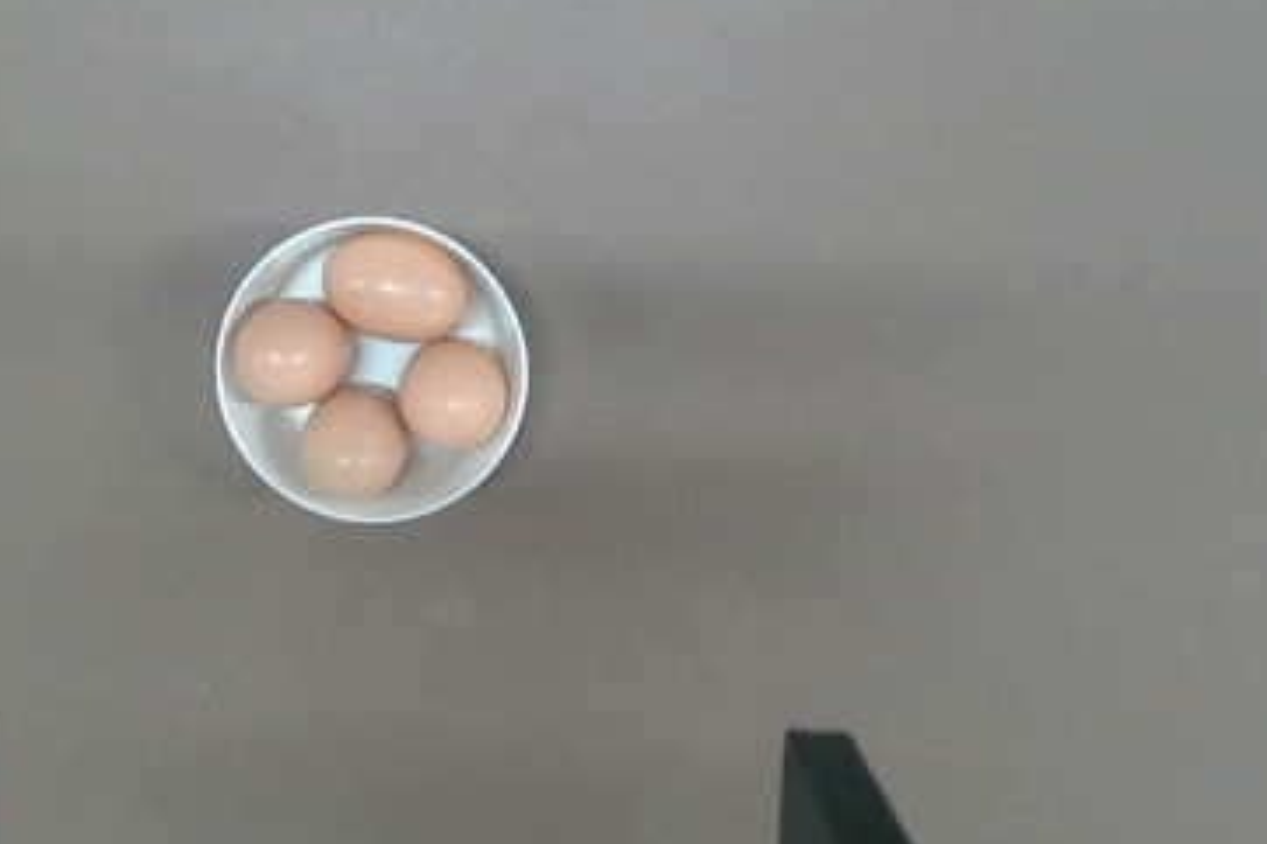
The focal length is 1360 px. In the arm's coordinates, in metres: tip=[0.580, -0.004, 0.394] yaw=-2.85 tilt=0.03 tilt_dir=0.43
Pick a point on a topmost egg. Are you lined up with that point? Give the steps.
Topmost egg: at (393, 281)
Spot straight below the gripper: (472, 305)
Error right in the image ≈ -0.029 m
Error up in the image ≈ 0.013 m
Image right, in the arm's axes = (cos(yaw), sin(yaw)) = (cos(-2.85), sin(-2.85)) = (-0.958, -0.287)
Image up, in the arm's axes = (-sin(yaw), cos(yaw)) = (0.287, -0.958)
Move = error right × image right + error up × image up = -0.029 × (-0.958, -0.287) + 0.013 × (0.287, -0.958) = (0.032, -0.004) m
Goal = tip + move = (0.580, -0.004) + (0.032, -0.004) = (0.612, -0.008) m
Distance to move = √(0.032² + (-0.004)²) = 0.032 m
Lined up (within 0.02 m)? 0.032 ≥ 0.02, so no
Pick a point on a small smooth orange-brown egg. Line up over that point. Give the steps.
Small smooth orange-brown egg: at (456, 383)
Spot straight below the gripper: (472, 305)
Error right in the image ≈ -0.006 m
Error up in the image ≈ -0.025 m
Image right, in the arm's axes = (cos(yaw), sin(yaw)) = (cos(-2.85), sin(-2.85)) = (-0.958, -0.287)
Image up, in the arm's axes = (-sin(yaw), cos(yaw)) = (0.287, -0.958)
Move = error right × image right + error up × image up = -0.006 × (-0.958, -0.287) + (-0.025) × (0.287, -0.958) = (-0.001, 0.026) m
Goal = tip + move = (0.580, -0.004) + (-0.001, 0.026) = (0.579, 0.022) m
Distance to move = √((-0.001)² + 0.026²) = 0.026 m
Already lined up (within 0.02 m)? 0.026 ≥ 0.02, so no
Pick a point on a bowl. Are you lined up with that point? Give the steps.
Bowl: at (442, 474)
Spot straight below the gripper: (472, 305)
Error right in the image ≈ -0.012 m
Error up in the image ≈ -0.064 m
Image right, in the arm's axes = (cos(yaw), sin(yaw)) = (cos(-2.85), sin(-2.85)) = (-0.958, -0.287)
Image up, in the arm's axes = (-sin(yaw), cos(yaw)) = (0.287, -0.958)
Move = error right × image right + error up × image up = -0.012 × (-0.958, -0.287) + (-0.064) × (0.287, -0.958) = (-0.007, 0.065) m
Goal = tip + move = (0.580, -0.004) + (-0.007, 0.065) = (0.573, 0.061) m
Distance to move = √((-0.007)² + 0.065²) = 0.065 m
Lined up (within 0.02 m)? 0.065 ≥ 0.02, so no
